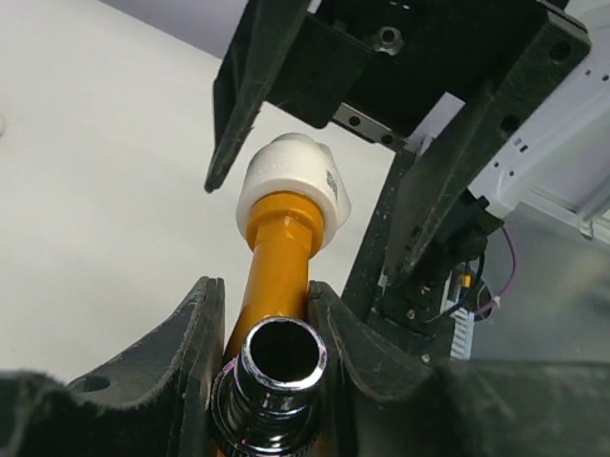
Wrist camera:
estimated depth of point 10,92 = 62 cm
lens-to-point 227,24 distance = 84 cm
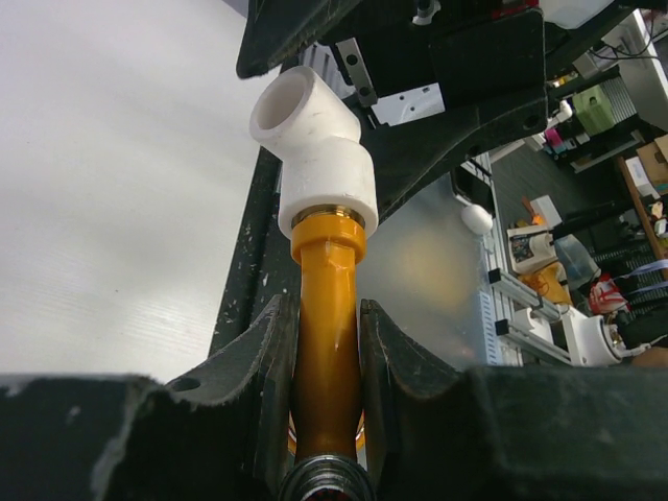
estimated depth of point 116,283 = 38 cm
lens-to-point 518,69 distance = 20 cm
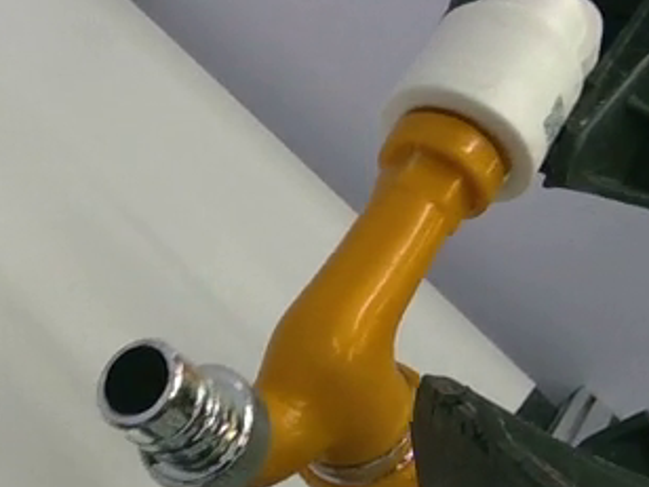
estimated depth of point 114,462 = 46 cm
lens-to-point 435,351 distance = 77 cm
